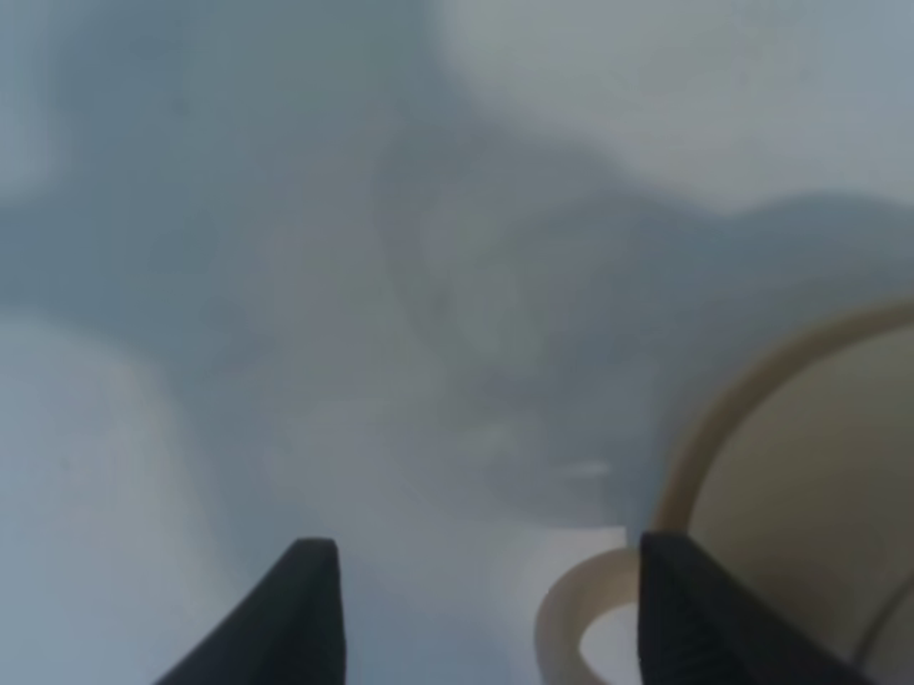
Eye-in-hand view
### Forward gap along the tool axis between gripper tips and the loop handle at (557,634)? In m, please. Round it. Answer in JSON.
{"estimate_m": 0.06}

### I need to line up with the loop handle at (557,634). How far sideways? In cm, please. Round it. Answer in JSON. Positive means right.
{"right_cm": 2}

